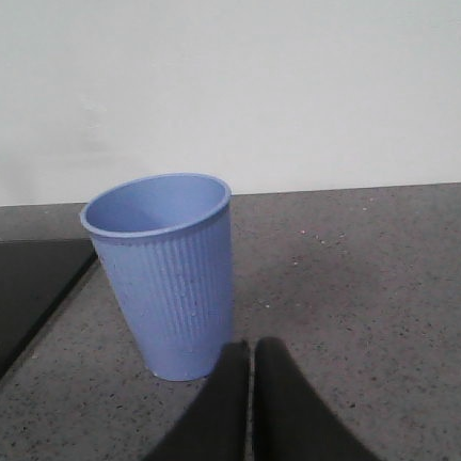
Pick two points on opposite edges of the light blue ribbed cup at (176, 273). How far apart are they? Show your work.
Physical span ≈ 6.8 cm
Opposite edges: (118, 300), (231, 249)
Span in pixels = √((231 − 118)² + (300 − 249)²) = 124 px
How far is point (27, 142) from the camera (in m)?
0.57
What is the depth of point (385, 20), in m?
0.46
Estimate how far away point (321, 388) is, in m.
0.30
